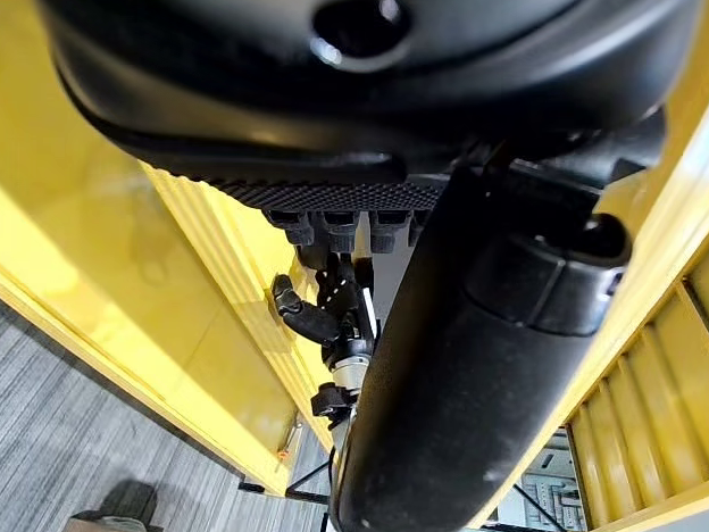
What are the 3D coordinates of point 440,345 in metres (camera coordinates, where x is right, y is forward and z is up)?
(0.017, 0.065, -0.015)

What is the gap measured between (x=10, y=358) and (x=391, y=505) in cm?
82.3

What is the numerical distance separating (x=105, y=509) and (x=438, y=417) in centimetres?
104.0

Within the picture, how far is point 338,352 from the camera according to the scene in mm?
378

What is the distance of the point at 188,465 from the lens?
1018mm

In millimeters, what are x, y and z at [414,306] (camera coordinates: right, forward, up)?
(12, 68, -8)

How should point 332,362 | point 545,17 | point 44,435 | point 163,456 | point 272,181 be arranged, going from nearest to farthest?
point 545,17 < point 272,181 < point 332,362 < point 44,435 < point 163,456

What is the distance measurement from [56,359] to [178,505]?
1.909ft

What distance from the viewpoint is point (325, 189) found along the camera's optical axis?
73mm

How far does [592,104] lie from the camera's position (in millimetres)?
48

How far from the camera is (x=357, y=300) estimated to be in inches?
15.26

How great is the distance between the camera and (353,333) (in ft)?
1.241

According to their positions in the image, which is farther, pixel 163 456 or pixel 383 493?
pixel 163 456

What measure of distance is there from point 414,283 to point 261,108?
0.041 meters

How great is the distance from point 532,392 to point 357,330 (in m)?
0.324

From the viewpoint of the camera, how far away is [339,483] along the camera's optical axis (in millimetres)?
102

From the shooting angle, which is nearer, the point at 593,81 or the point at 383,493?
the point at 593,81

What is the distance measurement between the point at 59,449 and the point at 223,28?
0.946 meters

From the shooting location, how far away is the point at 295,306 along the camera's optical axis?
1.298ft

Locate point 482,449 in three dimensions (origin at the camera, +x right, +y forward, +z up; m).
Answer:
(0.027, 0.069, -0.038)

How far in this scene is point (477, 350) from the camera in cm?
6.2

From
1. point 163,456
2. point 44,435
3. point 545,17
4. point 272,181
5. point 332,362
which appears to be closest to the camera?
point 545,17
